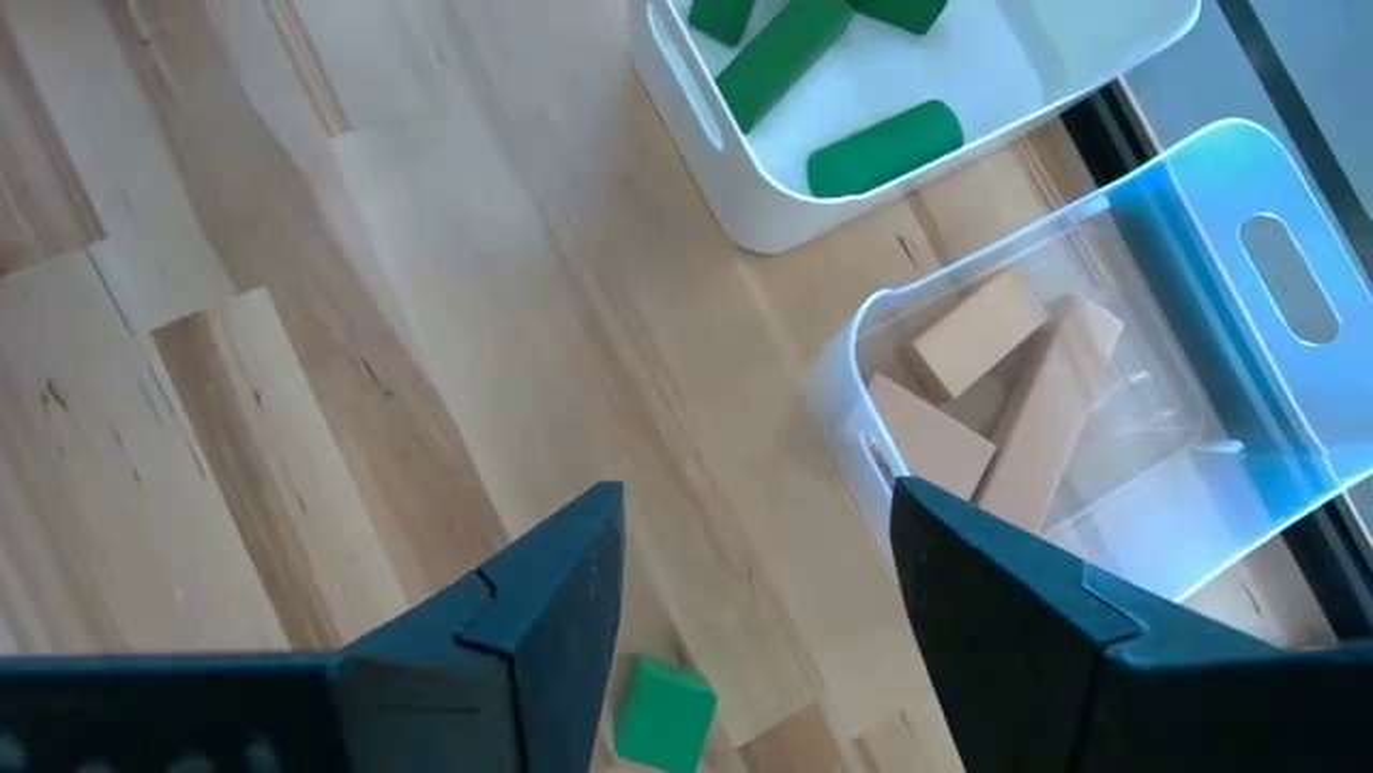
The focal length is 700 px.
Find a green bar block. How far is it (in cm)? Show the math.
Pixel: (854, 164)
Edges: (809, 186), (957, 118)
Size in the image = √((957 − 809)² + (186 − 118)²) = 163 px
True size ≈ 6.9 cm
Depth = focal length × true size ÷ size in the image = 700 × 6.9 ÷ 163 = 29.6 cm
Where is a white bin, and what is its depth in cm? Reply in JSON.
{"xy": [1013, 56], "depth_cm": 33.7}
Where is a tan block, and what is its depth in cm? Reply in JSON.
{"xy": [947, 451], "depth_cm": 29.2}
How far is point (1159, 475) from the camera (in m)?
0.324
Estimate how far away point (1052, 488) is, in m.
0.295
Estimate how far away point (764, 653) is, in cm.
28.6
